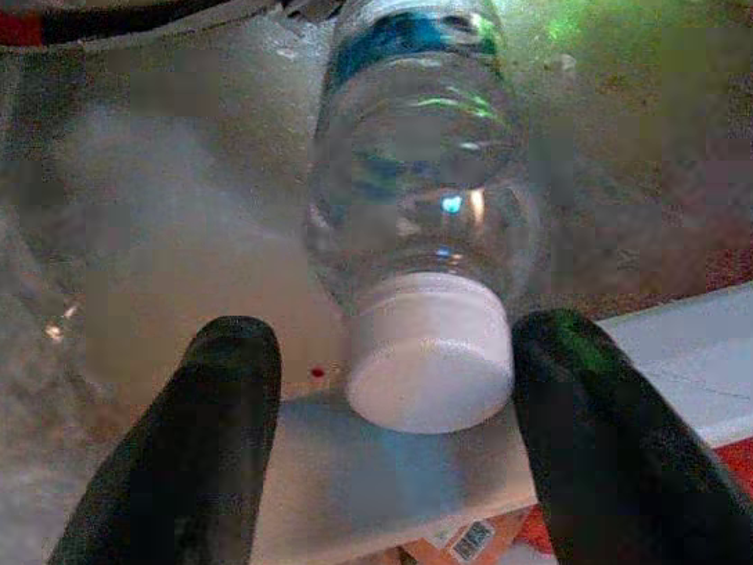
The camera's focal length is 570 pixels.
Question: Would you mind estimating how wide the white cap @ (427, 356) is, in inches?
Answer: Something like 1.0 in.

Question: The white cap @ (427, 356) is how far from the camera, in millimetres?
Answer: It's 87 mm away.

